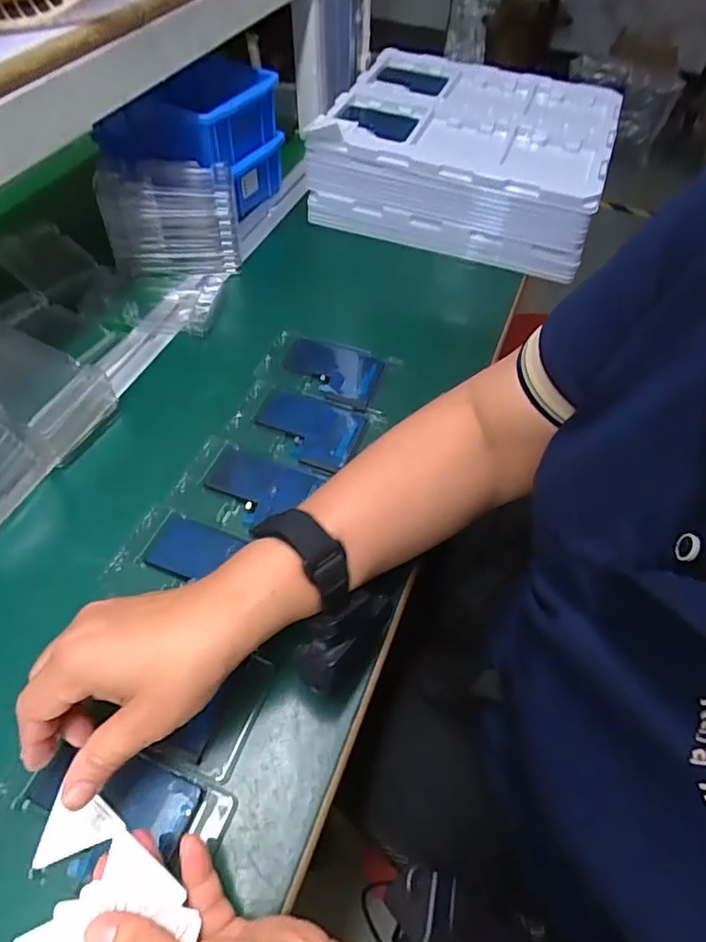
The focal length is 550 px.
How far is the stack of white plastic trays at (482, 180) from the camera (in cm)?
68.9
